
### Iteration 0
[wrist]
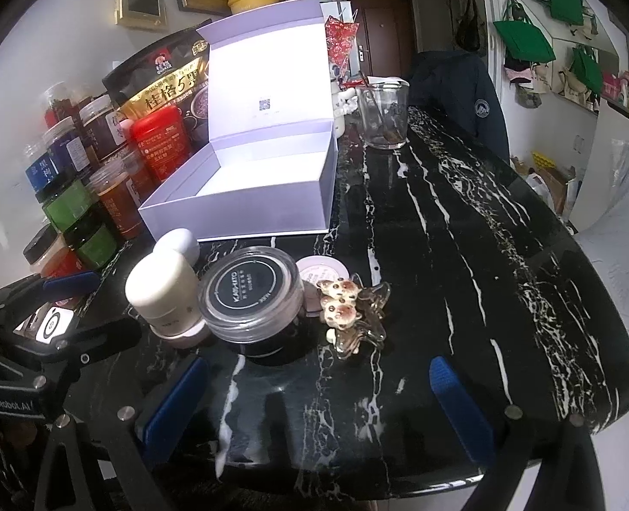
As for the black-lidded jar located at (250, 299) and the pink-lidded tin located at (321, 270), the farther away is the pink-lidded tin.
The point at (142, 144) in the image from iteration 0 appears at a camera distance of 35.9 centimeters.
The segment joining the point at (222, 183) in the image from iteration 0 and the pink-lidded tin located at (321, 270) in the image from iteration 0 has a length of 27.4 centimeters.

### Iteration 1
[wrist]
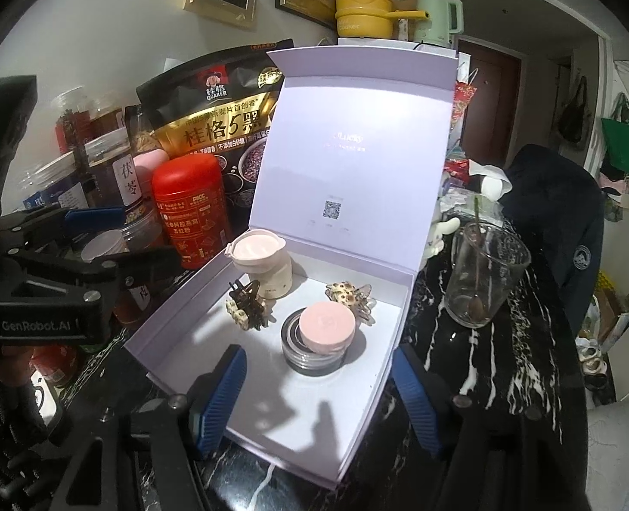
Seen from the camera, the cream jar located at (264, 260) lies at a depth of 27.3 centimeters.
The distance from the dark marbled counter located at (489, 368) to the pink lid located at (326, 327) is 20.2 centimeters.
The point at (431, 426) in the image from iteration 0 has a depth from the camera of 12.0 centimeters.
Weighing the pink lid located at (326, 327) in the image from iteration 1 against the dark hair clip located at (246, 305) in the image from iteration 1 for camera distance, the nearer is the pink lid.
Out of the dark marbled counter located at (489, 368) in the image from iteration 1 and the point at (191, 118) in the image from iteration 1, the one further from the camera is the point at (191, 118) in the image from iteration 1.
